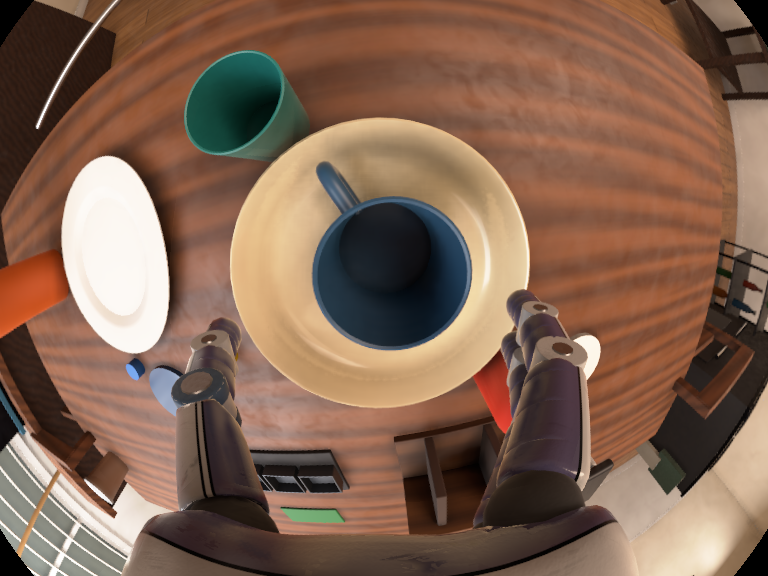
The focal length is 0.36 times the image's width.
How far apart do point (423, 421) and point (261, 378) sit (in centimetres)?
20.8

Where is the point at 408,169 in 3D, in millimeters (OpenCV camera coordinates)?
(20, -96, 207)

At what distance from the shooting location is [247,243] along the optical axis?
19.4 cm

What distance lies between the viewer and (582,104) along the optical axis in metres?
0.20

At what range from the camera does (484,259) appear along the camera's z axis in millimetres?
233

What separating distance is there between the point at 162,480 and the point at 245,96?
80.6 cm

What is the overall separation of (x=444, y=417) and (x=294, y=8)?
1.645 feet

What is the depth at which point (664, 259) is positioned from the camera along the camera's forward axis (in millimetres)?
264

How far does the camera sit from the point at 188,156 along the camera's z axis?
0.20 meters

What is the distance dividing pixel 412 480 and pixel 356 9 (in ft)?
1.93

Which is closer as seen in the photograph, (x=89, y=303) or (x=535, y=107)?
(x=535, y=107)

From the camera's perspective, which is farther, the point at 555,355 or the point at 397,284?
the point at 397,284

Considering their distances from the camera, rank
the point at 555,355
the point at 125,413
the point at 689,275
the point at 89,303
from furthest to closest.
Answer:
the point at 125,413, the point at 689,275, the point at 89,303, the point at 555,355

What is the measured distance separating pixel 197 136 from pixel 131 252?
0.21m

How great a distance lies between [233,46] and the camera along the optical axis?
0.17 meters

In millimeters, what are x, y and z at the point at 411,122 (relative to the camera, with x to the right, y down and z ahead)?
(19, -112, 161)

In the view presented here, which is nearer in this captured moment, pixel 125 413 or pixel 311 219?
pixel 311 219

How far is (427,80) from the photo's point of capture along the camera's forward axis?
195mm

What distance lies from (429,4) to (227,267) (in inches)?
13.39

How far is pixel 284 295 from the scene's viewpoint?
23.6cm

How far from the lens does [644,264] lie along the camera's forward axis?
10.41 inches

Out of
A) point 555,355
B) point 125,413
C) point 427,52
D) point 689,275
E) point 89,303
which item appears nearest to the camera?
point 555,355

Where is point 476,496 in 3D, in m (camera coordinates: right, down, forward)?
(0.129, 0.291, 0.289)
